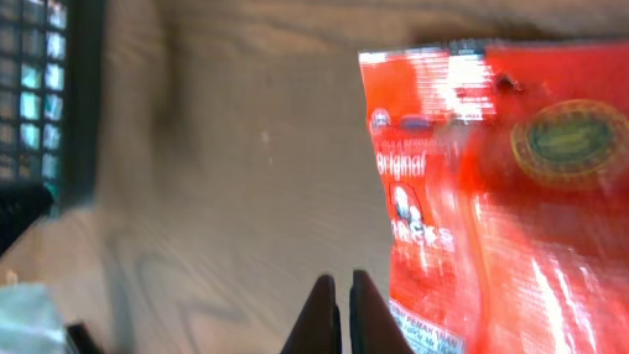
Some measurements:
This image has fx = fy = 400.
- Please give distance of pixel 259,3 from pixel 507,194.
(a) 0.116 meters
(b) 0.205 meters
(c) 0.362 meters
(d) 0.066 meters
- b
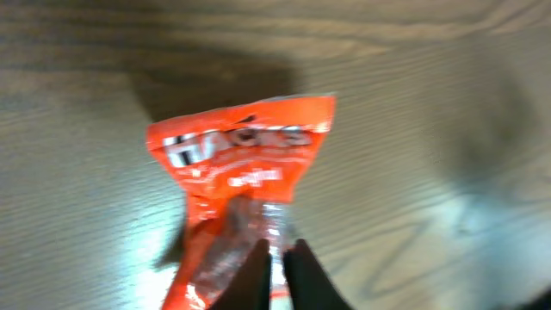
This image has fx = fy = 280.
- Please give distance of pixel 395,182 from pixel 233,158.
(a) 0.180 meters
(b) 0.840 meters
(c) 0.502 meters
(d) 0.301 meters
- a
